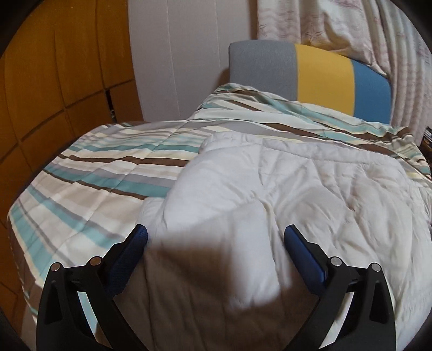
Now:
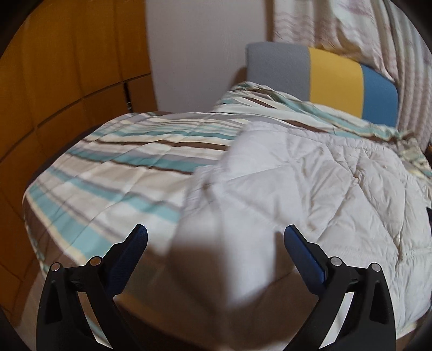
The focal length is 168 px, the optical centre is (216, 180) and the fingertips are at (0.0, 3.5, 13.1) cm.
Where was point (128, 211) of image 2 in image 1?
[86, 243]
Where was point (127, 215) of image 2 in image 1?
[85, 248]
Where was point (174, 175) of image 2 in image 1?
[132, 200]
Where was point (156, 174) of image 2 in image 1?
[116, 200]
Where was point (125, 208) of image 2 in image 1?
[84, 240]
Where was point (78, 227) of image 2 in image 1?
[47, 256]
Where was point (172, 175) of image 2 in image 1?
[130, 201]
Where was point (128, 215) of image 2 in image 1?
[85, 248]
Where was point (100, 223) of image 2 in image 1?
[62, 255]
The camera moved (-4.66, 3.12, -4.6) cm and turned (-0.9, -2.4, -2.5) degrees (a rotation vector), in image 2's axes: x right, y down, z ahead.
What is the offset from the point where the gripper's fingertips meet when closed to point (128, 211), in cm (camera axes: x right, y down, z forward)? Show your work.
Match in image 1: (86, 243)
Lens distortion: too large to triangulate
Estimated depth ~ 21.6 cm
Right of the camera ~ -12.8 cm
Down from the camera ~ 4.5 cm
Offset = (right, down, depth) - fingertips = (-12.8, 4.5, 21.6) - (0.0, 3.5, 13.1) = (-12.8, 1.0, 8.5) cm
Would closing now pinch that exact spot? no
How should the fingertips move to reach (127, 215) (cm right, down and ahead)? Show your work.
Match in image 1: (85, 248)
Lens distortion: too large to triangulate
Estimated depth ~ 21.2 cm
Right of the camera ~ -12.7 cm
Down from the camera ~ 5.0 cm
Offset = (right, down, depth) - fingertips = (-12.7, 5.0, 21.2) - (0.0, 3.5, 13.1) = (-12.7, 1.5, 8.1) cm
Would closing now pinch that exact spot? no
